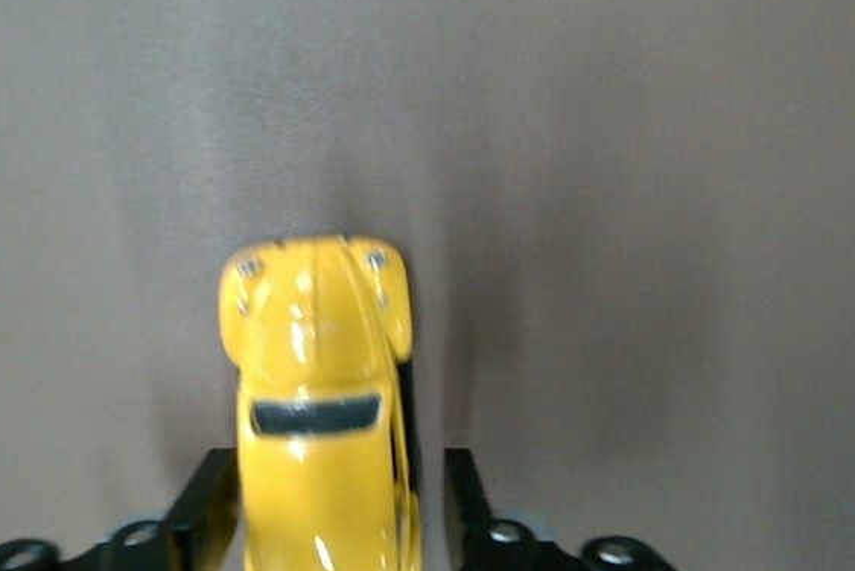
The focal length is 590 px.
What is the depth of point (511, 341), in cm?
16.0
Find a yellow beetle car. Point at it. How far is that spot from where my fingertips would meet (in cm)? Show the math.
Where the fingertips would meet: pixel (338, 476), depth: about 16.4 cm
Yellow beetle car: pixel (315, 311), depth: about 13.4 cm
Forward = object depth - fingertip depth = 13.4 - 16.4 = -3.0 cm
Right of the fingertips: about -0.3 cm
Down from the fingertips: about -4.9 cm
Total distance = sqrt(forward^2 + right^2 + down^2) = sqrt((-3.0)^2 + (-0.3)^2 + (-4.9)^2) = 5.8 cm
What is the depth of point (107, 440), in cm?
16.3
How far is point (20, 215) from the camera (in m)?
0.157
